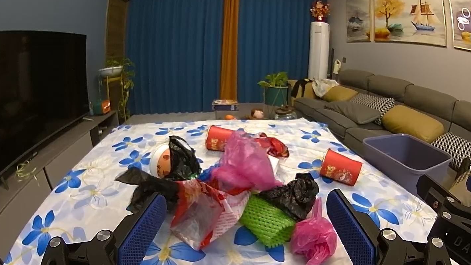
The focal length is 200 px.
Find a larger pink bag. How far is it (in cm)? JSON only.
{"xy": [245, 164], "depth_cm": 27.5}
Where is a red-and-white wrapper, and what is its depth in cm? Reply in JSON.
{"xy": [203, 209], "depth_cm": 25.6}
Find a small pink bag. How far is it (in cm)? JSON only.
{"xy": [315, 240], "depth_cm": 20.8}
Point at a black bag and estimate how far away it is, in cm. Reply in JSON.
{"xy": [295, 194], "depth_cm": 27.6}
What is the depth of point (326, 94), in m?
2.610
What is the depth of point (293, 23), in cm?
313.6
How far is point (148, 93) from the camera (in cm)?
311.2
